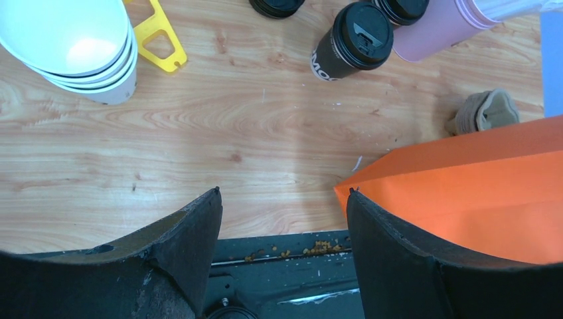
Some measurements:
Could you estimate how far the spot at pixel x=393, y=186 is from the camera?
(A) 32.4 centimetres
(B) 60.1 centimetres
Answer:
(A)
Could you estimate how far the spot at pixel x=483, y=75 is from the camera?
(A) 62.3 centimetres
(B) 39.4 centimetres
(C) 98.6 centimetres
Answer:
(A)
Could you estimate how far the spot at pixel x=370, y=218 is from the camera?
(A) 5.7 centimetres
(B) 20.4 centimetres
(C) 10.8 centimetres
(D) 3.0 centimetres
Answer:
(C)
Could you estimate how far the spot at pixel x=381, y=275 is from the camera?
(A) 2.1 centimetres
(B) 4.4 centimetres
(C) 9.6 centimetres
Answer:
(C)
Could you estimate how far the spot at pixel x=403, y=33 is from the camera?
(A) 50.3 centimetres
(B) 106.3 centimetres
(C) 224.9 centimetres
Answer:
(A)
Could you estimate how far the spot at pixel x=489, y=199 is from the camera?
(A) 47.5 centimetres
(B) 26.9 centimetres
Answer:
(B)
